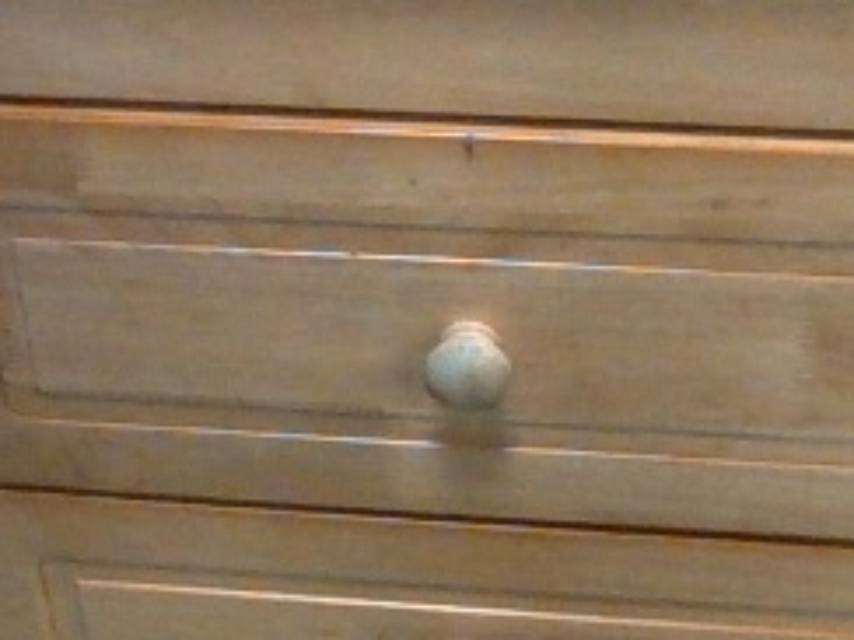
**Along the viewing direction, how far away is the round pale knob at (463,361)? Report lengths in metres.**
0.400 m

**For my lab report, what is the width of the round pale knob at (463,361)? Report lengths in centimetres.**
2.5 cm

